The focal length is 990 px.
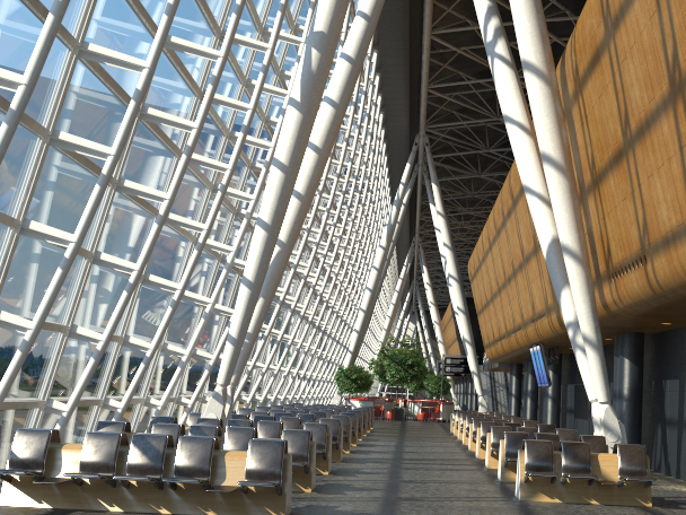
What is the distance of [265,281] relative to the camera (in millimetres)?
20652

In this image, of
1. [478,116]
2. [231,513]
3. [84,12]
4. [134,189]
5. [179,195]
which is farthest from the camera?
[478,116]

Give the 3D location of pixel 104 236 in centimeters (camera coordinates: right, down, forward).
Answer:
(-356, -30, 1511)

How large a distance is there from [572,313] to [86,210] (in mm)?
11339

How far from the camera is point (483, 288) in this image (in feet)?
138

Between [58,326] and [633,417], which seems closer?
[58,326]

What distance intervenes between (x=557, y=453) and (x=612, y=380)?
41.4ft

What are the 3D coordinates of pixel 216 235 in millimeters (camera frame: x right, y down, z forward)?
(-2764, -465, 21978)

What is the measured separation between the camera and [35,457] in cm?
1136

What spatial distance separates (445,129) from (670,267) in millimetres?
43960

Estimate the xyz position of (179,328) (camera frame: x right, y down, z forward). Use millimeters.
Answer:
(-3440, 1503, 21170)

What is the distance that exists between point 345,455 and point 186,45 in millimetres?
10617

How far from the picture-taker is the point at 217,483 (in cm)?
1128

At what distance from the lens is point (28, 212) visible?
40.3ft

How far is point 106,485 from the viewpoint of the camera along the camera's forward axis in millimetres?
11336

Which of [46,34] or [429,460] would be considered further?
[429,460]

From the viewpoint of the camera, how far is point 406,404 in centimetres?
5481

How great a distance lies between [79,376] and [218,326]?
924 cm

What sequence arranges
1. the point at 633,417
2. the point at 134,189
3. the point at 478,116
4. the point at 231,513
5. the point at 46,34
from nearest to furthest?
the point at 46,34 → the point at 231,513 → the point at 134,189 → the point at 633,417 → the point at 478,116

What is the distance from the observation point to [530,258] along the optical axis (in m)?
26.8

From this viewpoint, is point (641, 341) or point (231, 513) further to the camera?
point (641, 341)

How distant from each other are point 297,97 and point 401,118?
28369 mm

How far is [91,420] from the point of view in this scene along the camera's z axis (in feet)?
55.8
